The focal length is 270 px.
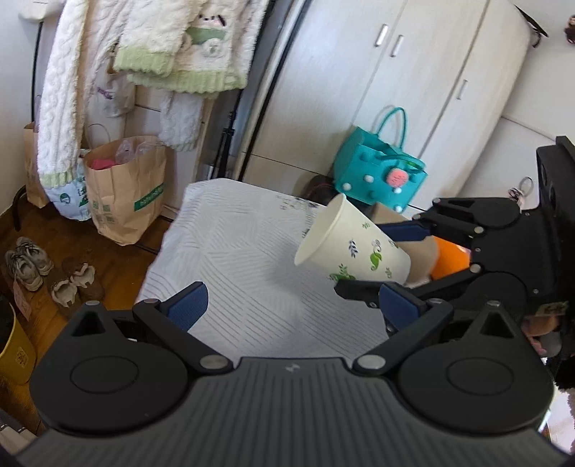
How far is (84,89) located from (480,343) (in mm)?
820

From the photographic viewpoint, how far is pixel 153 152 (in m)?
0.830

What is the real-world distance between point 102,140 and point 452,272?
4.479 ft

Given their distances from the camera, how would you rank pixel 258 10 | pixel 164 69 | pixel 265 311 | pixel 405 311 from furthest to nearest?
pixel 258 10 → pixel 164 69 → pixel 265 311 → pixel 405 311

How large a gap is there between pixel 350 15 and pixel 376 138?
463 millimetres

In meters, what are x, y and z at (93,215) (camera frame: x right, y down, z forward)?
(-0.706, -0.025, 0.776)

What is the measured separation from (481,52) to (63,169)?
1.550 m

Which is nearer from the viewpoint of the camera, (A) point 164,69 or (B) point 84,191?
(A) point 164,69

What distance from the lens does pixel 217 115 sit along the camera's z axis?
109.2cm

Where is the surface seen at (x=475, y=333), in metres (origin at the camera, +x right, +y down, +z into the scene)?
(0.057, 0.034, 0.063)

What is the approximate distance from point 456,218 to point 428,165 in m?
1.025

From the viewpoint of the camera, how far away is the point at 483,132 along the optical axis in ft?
3.211

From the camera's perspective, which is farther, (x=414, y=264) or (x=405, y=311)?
(x=414, y=264)

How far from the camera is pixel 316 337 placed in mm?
223

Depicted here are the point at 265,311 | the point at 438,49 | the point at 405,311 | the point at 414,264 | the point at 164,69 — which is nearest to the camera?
the point at 405,311

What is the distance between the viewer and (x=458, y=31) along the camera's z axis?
702mm

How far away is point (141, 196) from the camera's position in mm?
835

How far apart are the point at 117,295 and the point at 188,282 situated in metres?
0.871

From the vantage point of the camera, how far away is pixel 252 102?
1056 mm

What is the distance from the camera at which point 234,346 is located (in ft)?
0.613

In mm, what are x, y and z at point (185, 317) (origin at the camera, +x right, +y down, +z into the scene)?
(-47, 42, 109)

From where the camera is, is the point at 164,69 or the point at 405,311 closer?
the point at 405,311

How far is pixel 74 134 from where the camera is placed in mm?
498
